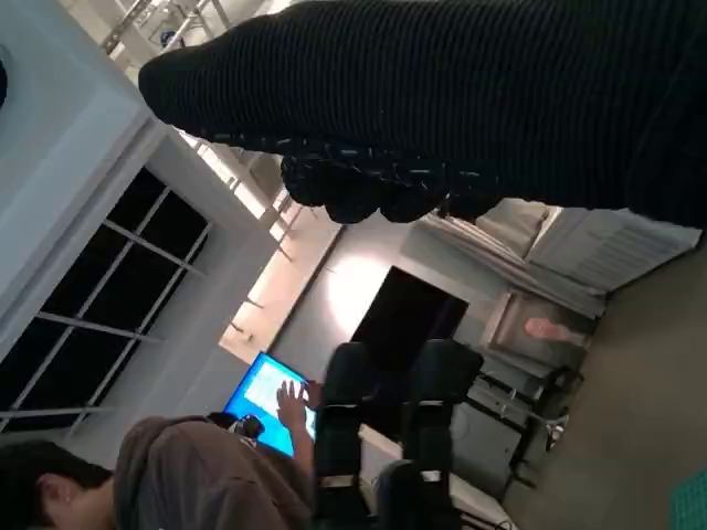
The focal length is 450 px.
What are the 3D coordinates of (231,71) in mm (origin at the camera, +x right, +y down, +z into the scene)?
(-22, -35, 81)

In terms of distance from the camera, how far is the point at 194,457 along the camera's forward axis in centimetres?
57.9

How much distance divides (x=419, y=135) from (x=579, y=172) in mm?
24

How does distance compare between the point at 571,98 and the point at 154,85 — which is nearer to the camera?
the point at 571,98

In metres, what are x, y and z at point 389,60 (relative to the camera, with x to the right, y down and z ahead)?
(0.006, -0.031, 0.069)

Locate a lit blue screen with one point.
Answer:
(265, 401)

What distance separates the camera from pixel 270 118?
0.265 ft

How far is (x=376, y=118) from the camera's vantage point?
0.237 feet

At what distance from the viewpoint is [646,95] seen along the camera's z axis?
5.4 centimetres

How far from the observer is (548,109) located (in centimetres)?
6.1

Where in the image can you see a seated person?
[187, 480]

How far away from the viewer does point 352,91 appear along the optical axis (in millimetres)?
72

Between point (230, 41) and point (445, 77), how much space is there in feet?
0.137

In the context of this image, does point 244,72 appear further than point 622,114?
Yes

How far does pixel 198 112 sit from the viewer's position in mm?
86

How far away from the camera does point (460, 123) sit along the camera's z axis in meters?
0.067

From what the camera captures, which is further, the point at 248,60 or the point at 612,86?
the point at 248,60

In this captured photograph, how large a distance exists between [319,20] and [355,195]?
0.180ft

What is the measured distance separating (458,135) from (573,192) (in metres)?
0.019
